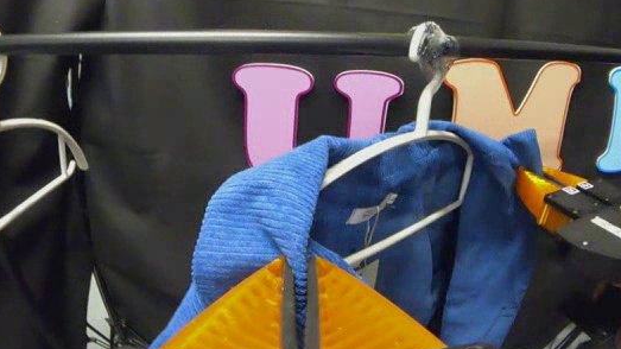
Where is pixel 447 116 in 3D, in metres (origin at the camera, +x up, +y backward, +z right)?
(0.112, -0.667, 0.255)

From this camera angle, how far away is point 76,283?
0.72 meters

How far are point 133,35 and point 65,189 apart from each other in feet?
2.04

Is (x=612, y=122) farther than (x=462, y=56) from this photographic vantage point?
Yes

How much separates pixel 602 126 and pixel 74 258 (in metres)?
1.22

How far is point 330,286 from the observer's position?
129mm

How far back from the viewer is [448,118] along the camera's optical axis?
666mm

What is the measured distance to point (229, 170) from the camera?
730 millimetres

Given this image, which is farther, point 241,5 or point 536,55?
point 241,5

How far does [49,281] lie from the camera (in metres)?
0.61

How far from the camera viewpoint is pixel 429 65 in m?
0.24

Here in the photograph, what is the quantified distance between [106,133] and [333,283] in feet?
2.30

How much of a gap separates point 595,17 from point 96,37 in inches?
35.16

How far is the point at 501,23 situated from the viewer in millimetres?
593

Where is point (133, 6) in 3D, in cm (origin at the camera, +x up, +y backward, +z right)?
(34.7, -59.9, -34.3)

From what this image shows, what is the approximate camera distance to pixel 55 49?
0.20 metres

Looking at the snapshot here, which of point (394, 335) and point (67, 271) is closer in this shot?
point (394, 335)

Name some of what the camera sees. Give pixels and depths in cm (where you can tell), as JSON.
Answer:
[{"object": "blue sweater", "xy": [263, 222]}, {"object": "long black rail", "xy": [276, 42], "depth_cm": 22.2}, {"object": "white hanger", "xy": [412, 173]}]
